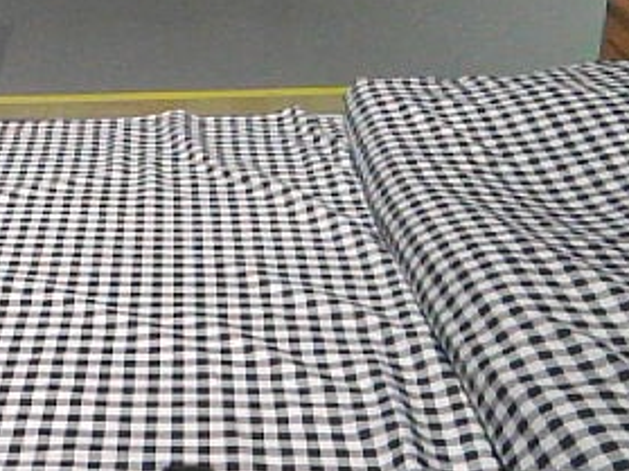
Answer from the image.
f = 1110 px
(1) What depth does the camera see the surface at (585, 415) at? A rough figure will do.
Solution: 79 centimetres
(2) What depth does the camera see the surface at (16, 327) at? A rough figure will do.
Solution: 98 centimetres
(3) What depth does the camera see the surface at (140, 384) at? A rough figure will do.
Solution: 92 centimetres
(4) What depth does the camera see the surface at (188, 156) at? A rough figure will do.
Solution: 136 centimetres
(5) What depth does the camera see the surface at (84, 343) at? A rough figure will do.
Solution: 97 centimetres
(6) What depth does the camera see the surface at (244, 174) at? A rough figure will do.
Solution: 132 centimetres
